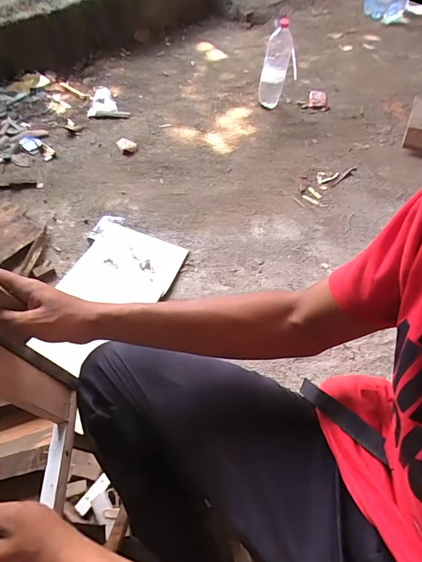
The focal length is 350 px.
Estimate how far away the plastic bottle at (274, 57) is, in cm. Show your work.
Edges: (288, 18), (269, 109)
Real size ≈ 38.4 cm
Size in pixels = √((288 - 269)² + (109 - 18)²) = 93 px
Depth = focal length · real size / size in pixels = 350 · 38.4 / 93 = 144.5 cm
